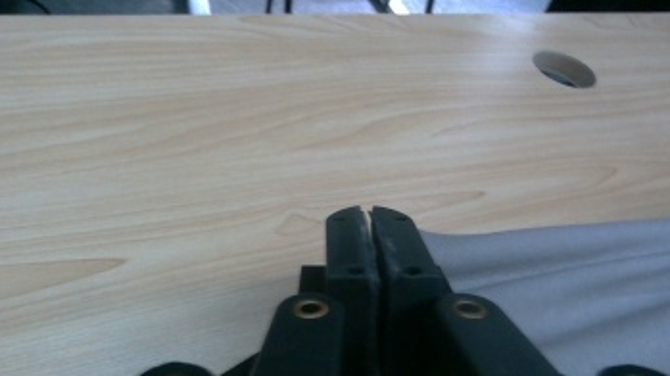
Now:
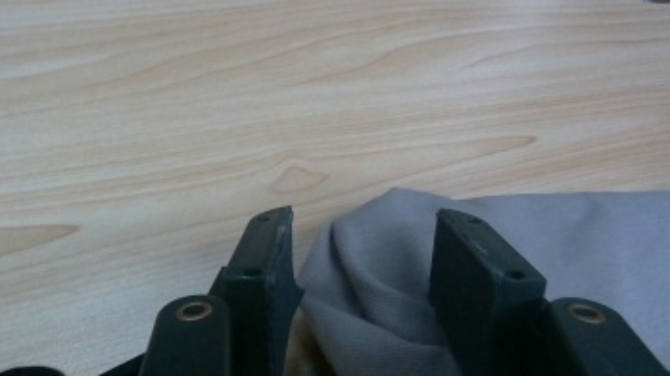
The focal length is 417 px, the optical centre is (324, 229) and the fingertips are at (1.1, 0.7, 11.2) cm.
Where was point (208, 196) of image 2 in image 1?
[227, 237]
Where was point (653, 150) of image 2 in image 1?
[576, 203]
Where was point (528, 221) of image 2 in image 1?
[469, 250]
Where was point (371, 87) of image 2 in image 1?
[354, 152]
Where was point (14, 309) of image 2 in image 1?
[79, 323]
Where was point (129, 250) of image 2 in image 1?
[167, 278]
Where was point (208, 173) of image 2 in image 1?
[227, 219]
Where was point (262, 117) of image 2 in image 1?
[268, 176]
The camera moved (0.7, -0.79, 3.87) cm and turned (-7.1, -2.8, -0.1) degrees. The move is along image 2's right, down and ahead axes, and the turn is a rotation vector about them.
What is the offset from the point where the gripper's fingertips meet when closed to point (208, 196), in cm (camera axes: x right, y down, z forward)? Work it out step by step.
Same point in image 1: (227, 237)
Lens distortion: small
Corrected for the turn = (227, 237) rotated by (7.1, 2.8, 0.1) degrees = (248, 185)
Parallax in x = 248 - 208 = 40 px
Pixels from centre = 248 - 324 = -76 px
Depth = (focal length * move right - pixels from centre * move ahead) / parallax = (417 * 0.7 - (-76) * 3.87) / 40 = (291.9 - (-294.12)) / 40 = 586.02 / 40 = 14.7 cm
Right of the camera = (x - centre x) * depth / focal length = (208 - 324) * 14.7 / 417 = -4.1 cm
Down from the camera = (y - centre y) * depth / focal length = (196 - 229) * 14.7 / 417 = -1.2 cm
From the fingertips = (right, down, depth) - fingertips = (-4.1, -1.2, 14.7) - (1.1, 0.7, 11.2) = (-5.2, -1.9, 3.5) cm
If I closed now, would that point be between the fingertips? no
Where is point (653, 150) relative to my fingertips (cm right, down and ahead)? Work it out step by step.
Same point in image 1: (576, 203)
Lens distortion: small
Corrected for the turn = (576, 203) rotated by (7.1, 2.8, 0.1) degrees = (609, 149)
Parallax in x = 609 - 653 = -44 px
Pixels from centre = 609 - 324 = 285 px
Depth = (focal length * move right - pixels from centre * move ahead) / parallax = (417 * 0.7 - 285 * 3.87) / (-44) = (291.9 - 1102.95) / (-44) = -811.05 / (-44) = 18.4 cm
Right of the camera ~ 14.7 cm
Down from the camera ~ -3.5 cm
From the fingertips = (right, down, depth) - fingertips = (14.7, -3.5, 18.4) - (1.1, 0.7, 11.2) = (13.6, -4.2, 7.2) cm
If I closed now, would that point be between the fingertips? no
